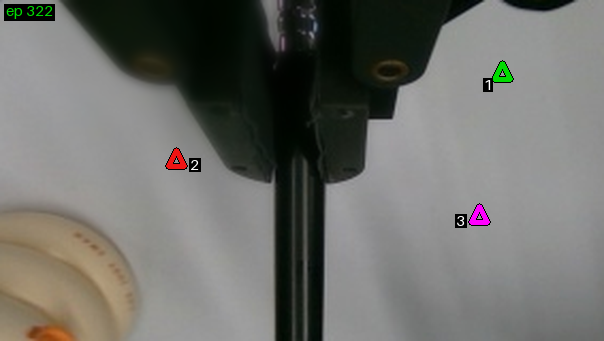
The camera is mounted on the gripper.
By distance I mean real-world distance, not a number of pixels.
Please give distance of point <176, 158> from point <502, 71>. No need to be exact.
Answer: approx 0.18 m
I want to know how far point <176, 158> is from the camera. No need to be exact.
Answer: It's about 0.25 m away.
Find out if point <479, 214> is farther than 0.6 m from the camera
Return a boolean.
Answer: false
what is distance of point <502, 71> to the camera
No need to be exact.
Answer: Estimated at 0.23 m.
